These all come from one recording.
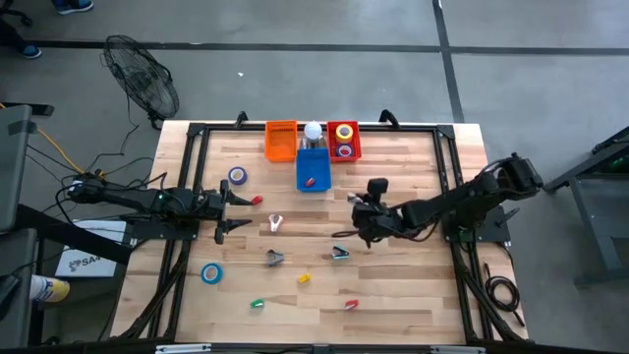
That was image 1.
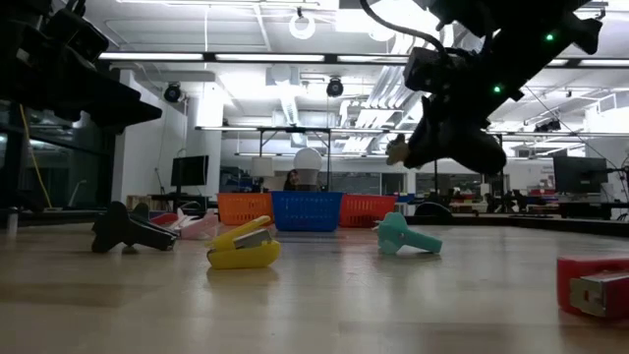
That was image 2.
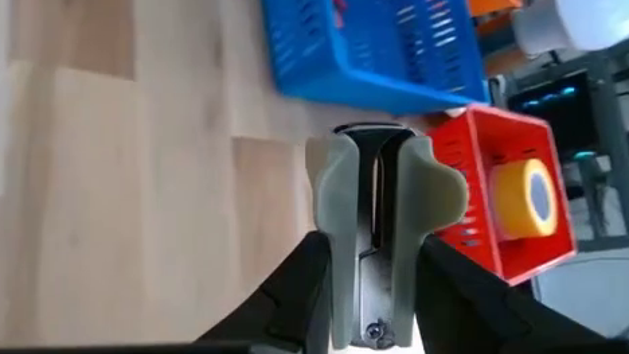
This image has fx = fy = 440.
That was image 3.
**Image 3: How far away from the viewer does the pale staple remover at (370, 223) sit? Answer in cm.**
10

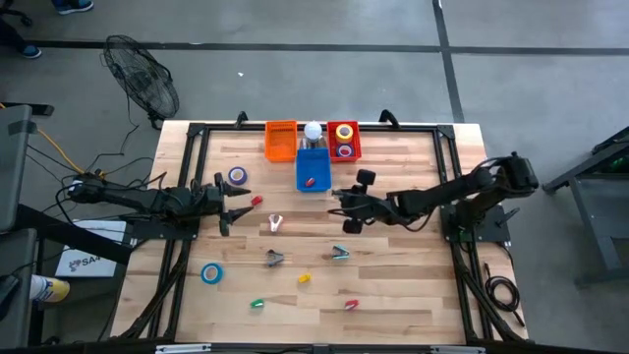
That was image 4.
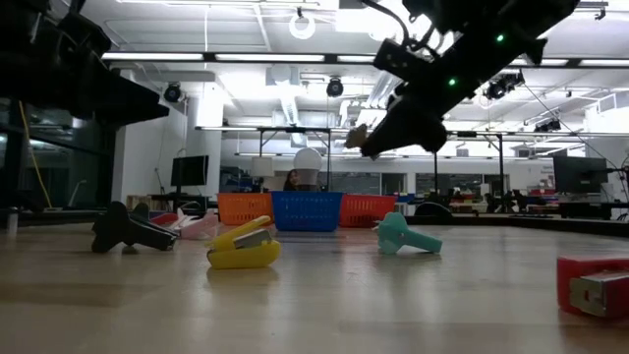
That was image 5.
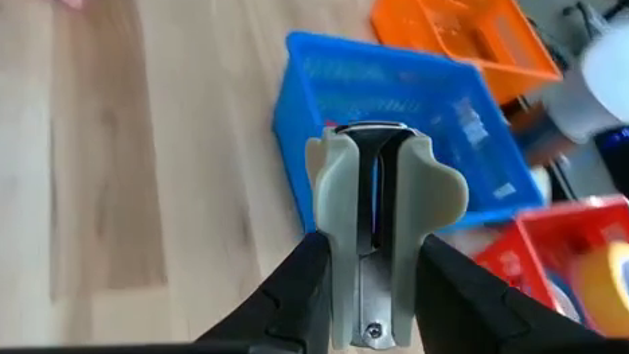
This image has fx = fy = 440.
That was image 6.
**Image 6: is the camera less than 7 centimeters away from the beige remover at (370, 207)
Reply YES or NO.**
NO.

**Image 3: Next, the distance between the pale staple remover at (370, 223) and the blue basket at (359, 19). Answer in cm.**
24

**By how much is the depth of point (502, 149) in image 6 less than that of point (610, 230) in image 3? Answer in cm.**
256

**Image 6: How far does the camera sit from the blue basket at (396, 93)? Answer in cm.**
29

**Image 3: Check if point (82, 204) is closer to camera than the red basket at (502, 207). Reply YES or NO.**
YES.

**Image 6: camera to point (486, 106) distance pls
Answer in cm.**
28

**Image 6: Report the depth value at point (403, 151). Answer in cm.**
9

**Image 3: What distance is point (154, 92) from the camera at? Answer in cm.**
19

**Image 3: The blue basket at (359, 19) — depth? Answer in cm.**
30

